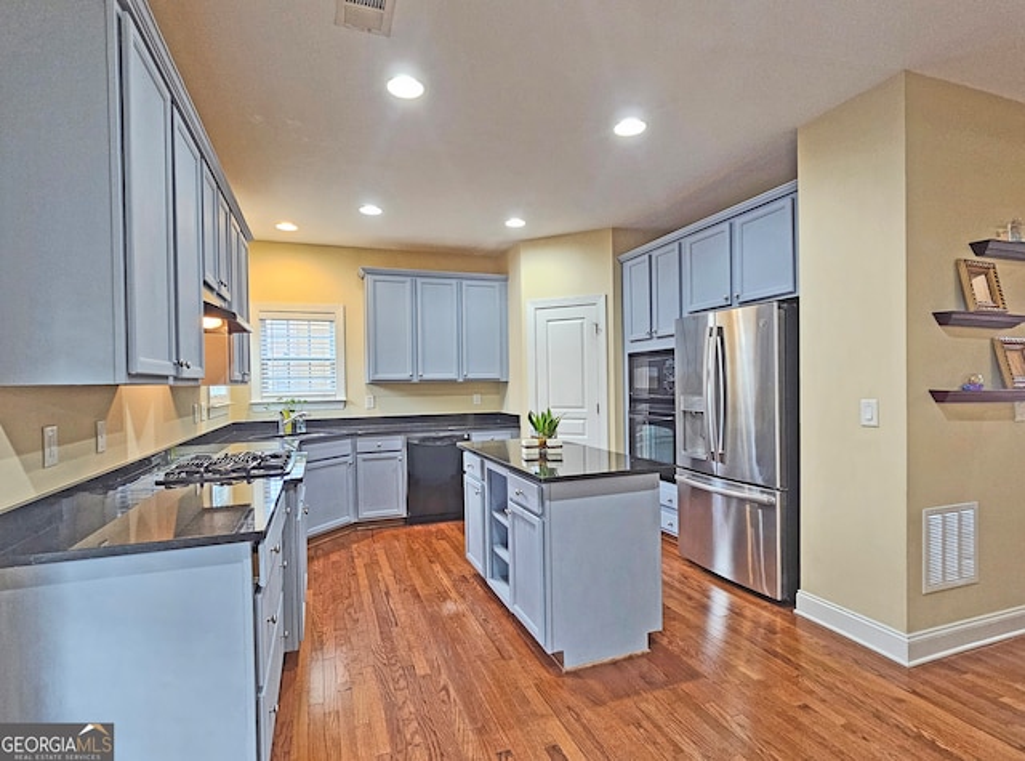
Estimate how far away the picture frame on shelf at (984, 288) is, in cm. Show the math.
Endpoints: (974, 259), (988, 311)
Physical size ≈ 25.9 cm
Size in pixels = √((988 − 974)² + (311 − 259)²) = 54 px
Focal length ≈ 540 px
Distance from the camera = focal length × physical size / size in pixels = 540 × 25.9 / 54 = 259.0 cm
